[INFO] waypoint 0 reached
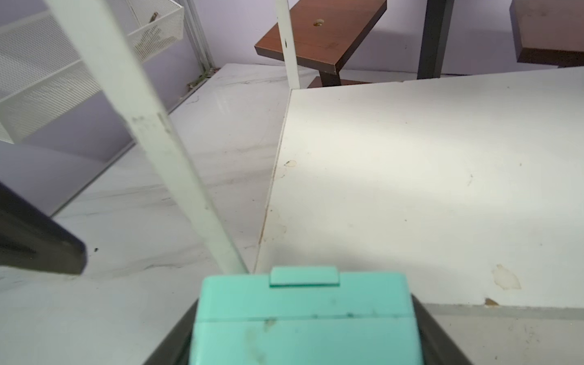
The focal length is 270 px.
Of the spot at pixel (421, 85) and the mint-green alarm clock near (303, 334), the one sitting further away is the spot at pixel (421, 85).
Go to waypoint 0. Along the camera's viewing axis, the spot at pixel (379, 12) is 38 centimeters out.
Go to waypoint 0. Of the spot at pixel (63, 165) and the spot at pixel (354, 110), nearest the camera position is the spot at pixel (354, 110).
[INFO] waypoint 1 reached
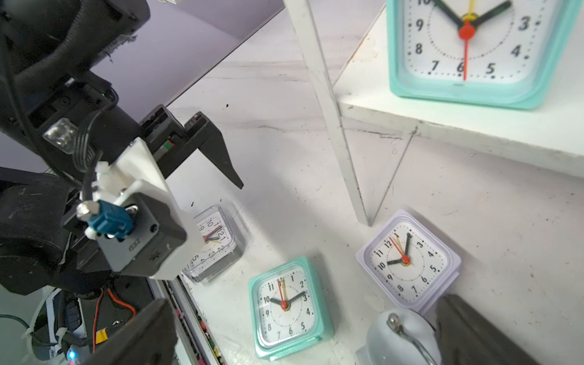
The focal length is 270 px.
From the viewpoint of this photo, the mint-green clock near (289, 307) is 24 centimeters away.
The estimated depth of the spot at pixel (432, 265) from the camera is 22 centimeters.
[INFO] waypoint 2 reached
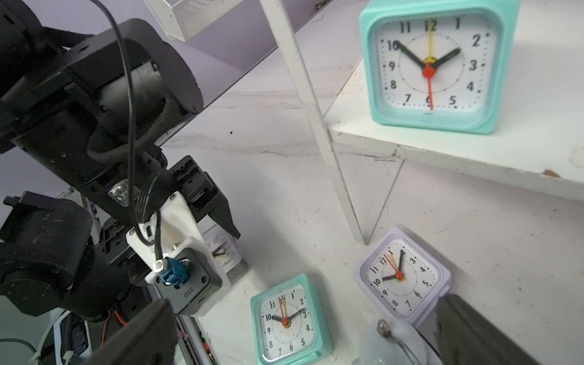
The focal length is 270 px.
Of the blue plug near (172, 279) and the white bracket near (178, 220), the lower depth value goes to the blue plug.
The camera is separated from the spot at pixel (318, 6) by 73 centimeters.
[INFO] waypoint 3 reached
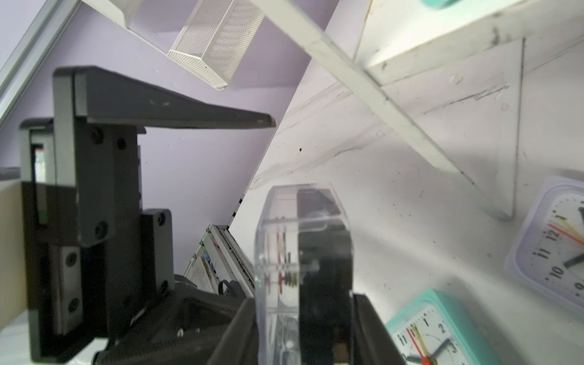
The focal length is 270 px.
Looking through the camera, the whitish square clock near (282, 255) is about 8 centimeters away.
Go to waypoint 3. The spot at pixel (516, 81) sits 21 centimeters from the camera.
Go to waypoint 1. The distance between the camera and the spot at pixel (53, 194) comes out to 27 centimeters.
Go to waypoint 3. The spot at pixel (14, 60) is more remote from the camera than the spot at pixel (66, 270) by 28 centimeters.
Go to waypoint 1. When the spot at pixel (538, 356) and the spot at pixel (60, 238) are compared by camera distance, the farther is the spot at pixel (60, 238).
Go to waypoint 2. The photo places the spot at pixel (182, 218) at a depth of 24 centimeters.
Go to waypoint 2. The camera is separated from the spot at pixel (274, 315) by 27 centimeters.
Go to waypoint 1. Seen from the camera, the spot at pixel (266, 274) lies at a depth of 26 centimeters.
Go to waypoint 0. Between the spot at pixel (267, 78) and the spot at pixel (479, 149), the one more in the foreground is the spot at pixel (479, 149).
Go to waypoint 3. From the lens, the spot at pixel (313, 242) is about 8 centimeters away.
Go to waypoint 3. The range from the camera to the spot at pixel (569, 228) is 15 centimeters.
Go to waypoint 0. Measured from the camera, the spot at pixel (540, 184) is 16 centimeters away.
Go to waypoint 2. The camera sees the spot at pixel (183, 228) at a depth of 23 centimeters.
